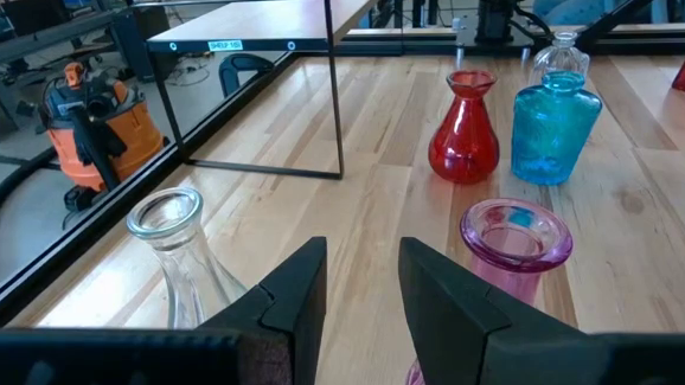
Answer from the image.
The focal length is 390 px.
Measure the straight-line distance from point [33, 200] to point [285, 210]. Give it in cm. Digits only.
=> 219.0
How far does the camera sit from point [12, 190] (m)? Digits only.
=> 2.039
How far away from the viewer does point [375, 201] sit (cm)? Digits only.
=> 37.7
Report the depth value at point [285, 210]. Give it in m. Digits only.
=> 0.378
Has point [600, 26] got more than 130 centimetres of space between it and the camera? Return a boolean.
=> false
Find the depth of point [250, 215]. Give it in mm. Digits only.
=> 377
